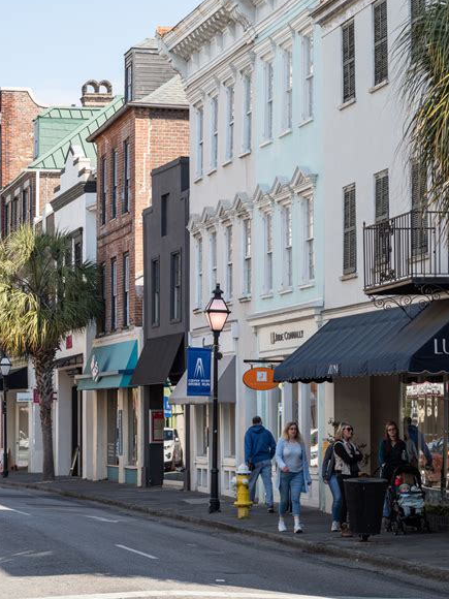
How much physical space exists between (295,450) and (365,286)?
119 inches

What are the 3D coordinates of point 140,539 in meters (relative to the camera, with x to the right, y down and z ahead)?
(-1.29, 3.72, 21.33)

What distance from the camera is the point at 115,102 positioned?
56139 millimetres

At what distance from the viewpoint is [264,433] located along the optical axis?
2713 cm

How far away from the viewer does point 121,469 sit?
42129 millimetres

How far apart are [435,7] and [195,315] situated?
20.6 metres

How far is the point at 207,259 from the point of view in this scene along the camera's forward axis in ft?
115

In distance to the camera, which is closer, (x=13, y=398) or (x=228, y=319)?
(x=228, y=319)

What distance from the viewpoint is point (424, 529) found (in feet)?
70.6

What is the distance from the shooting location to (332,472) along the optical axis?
21.5m

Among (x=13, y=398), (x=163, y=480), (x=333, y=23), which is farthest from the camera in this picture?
(x=13, y=398)

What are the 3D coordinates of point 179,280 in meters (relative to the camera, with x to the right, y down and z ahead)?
(-1.24, -0.52, 37.47)

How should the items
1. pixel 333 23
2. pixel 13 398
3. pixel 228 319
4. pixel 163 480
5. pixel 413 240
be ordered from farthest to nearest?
1. pixel 13 398
2. pixel 163 480
3. pixel 228 319
4. pixel 333 23
5. pixel 413 240

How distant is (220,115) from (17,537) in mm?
15930

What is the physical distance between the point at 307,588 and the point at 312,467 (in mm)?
13215

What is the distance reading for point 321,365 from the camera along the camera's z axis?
23.8 metres

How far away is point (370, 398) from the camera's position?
26.9 m

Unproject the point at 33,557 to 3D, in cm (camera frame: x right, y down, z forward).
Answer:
(-250, 337, 1803)

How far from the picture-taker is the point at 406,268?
21268mm

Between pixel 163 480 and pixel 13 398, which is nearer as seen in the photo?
pixel 163 480

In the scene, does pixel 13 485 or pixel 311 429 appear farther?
pixel 13 485

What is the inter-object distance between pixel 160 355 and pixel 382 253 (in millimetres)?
16420

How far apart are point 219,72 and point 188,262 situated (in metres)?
5.21
